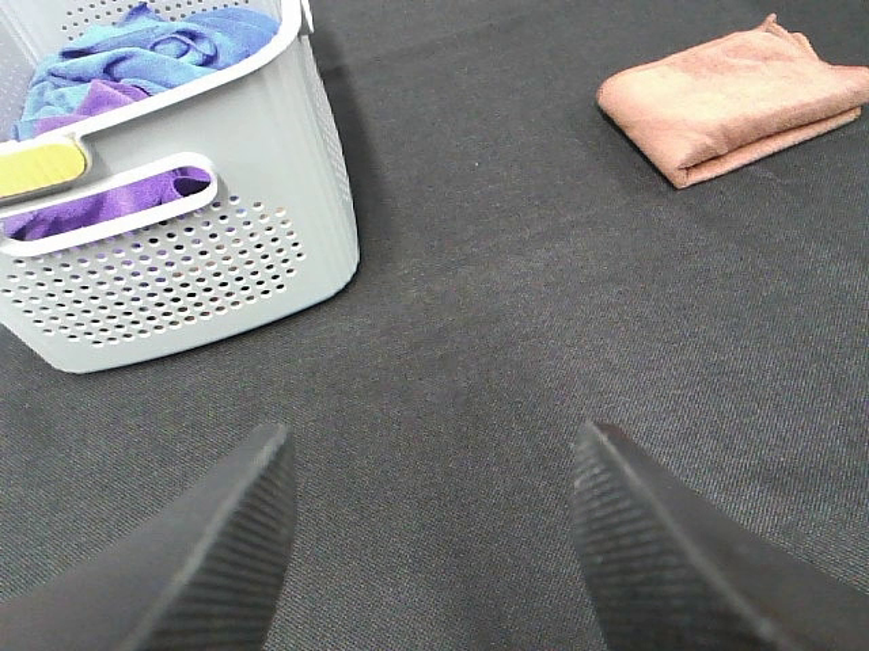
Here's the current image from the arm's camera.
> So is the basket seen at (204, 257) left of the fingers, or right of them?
Left for the basket seen at (204, 257).
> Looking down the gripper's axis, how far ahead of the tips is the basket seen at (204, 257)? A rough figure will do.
About 0.28 meters, forward only.
